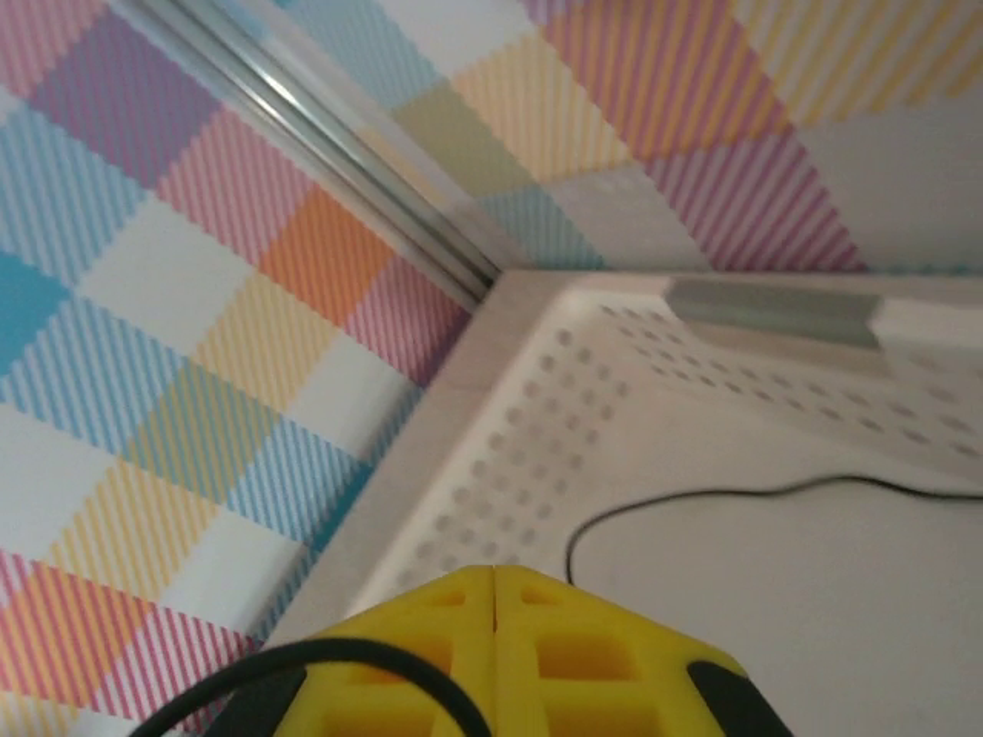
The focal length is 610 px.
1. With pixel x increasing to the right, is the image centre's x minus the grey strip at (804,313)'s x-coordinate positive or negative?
Negative.
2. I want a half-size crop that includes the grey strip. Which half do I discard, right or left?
Left.
